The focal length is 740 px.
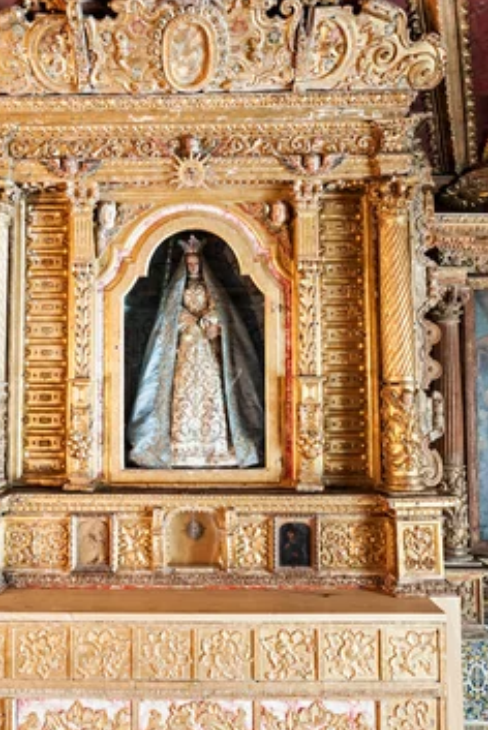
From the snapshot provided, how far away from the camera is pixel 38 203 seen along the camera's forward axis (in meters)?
4.87

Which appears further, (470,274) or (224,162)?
(470,274)

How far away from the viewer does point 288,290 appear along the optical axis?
16.0 ft

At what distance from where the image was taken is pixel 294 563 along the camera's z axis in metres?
4.63

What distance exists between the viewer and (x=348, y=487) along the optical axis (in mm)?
4804

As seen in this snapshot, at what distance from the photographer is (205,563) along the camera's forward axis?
469cm

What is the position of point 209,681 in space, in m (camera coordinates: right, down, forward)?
(-0.18, 1.62, 3.88)

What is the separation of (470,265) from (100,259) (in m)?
2.76

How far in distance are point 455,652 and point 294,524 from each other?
113 cm

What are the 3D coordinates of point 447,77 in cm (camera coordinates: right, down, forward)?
(137, -195, 508)

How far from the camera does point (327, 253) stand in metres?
4.95

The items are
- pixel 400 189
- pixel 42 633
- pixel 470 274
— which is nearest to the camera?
pixel 42 633

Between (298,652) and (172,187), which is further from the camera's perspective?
(172,187)

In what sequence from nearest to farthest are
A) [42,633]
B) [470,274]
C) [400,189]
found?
[42,633] < [400,189] < [470,274]

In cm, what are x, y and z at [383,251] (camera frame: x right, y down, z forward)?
(86, -71, 468)

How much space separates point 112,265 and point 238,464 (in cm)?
153

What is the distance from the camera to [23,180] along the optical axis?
15.3ft

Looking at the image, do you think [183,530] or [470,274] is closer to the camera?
[183,530]

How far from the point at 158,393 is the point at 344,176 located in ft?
6.01

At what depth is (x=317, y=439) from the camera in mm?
4653

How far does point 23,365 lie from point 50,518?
100 cm

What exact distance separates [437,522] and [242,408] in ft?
4.42

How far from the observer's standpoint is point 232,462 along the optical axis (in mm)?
4764
